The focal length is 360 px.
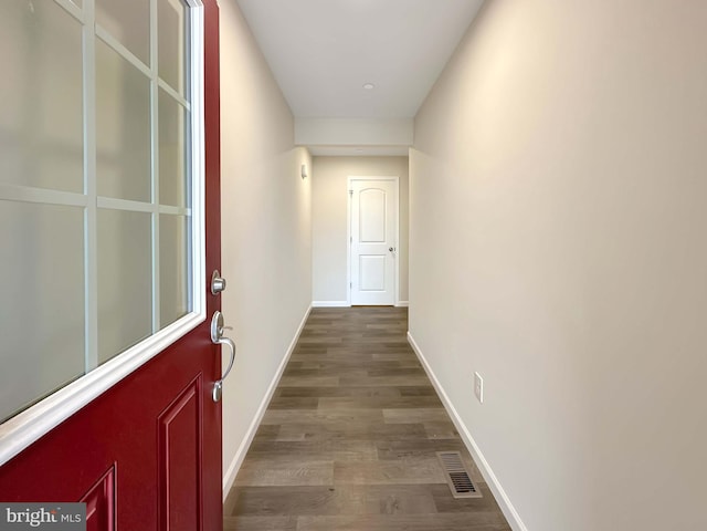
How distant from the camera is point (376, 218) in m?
5.54

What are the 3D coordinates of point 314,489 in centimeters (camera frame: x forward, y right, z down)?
(168, -18, 104)

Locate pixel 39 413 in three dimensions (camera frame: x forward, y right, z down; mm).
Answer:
(482, -419, 196)

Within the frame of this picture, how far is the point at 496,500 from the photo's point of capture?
160 cm

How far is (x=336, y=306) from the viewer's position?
18.4 ft

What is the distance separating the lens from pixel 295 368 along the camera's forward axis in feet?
10.3

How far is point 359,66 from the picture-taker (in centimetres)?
244

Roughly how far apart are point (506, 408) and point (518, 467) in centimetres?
22

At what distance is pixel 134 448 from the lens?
2.27 ft

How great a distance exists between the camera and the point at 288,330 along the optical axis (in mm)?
3436

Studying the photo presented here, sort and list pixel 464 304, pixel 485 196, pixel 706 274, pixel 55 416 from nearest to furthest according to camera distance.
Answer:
pixel 55 416
pixel 706 274
pixel 485 196
pixel 464 304

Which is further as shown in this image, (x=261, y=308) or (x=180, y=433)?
(x=261, y=308)

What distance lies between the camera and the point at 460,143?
2.14 metres

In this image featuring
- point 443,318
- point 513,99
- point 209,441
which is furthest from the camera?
point 443,318

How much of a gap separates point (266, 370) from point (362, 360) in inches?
44.6

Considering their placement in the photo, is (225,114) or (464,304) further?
(464,304)

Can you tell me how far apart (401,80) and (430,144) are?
528 mm

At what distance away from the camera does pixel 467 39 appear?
2.00 metres

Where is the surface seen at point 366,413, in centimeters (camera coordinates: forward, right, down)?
(238, 8, 97)

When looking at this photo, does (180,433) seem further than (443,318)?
No

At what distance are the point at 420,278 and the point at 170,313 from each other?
2616 millimetres

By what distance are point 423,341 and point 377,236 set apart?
8.57 feet

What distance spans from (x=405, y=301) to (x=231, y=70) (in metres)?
4.42
